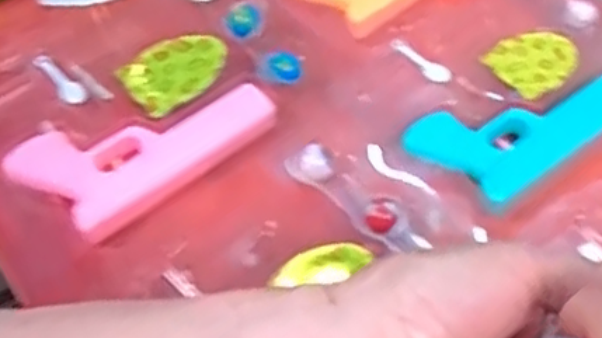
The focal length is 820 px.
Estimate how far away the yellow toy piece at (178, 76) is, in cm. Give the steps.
Opposite edges: (131, 99), (225, 43)
True size ≈ 5.6 cm
Apparent size = √((225 − 131)² + (99 − 43)²) = 109 px
Distance from the camera = focal length × true size / apparent size = 820 × 5.6 / 109 = 42.1 cm
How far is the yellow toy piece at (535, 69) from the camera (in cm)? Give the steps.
Opposite edges: (559, 33), (506, 86)
True size ≈ 4.0 cm
Apparent size = √((559 − 506)² + (86 − 33)²) = 75 px
Distance from the camera = focal length × true size / apparent size = 820 × 4.0 / 75 = 43.7 cm
